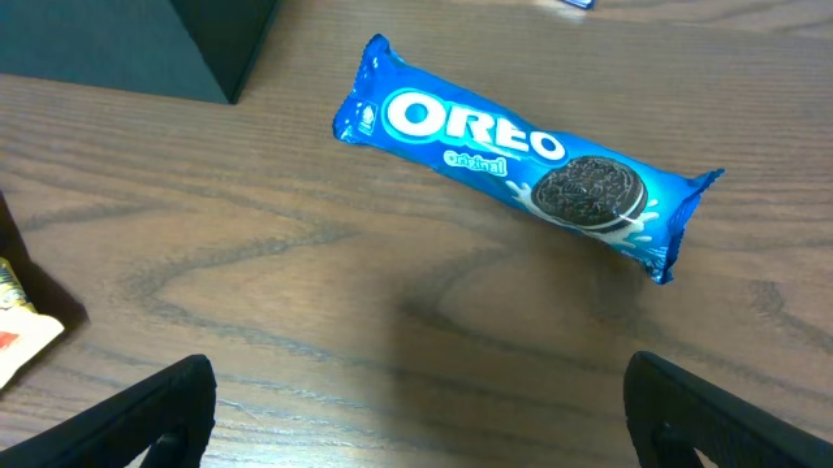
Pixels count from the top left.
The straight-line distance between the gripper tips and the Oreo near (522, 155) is thirteen centimetres.
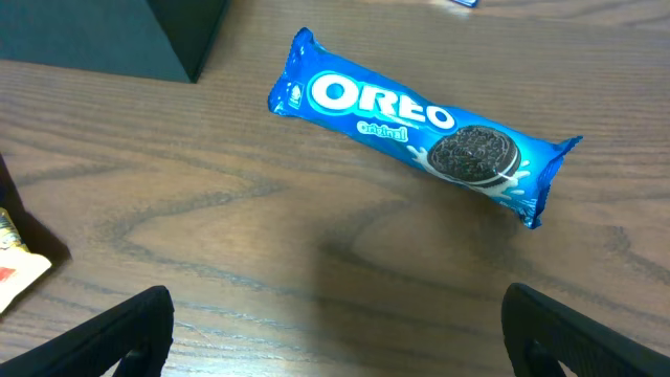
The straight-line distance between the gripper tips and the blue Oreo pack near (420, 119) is thirteen centimetres.
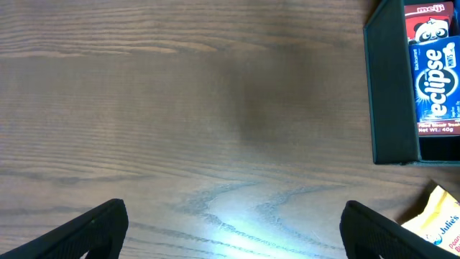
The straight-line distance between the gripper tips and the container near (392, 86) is twenty-four centimetres.
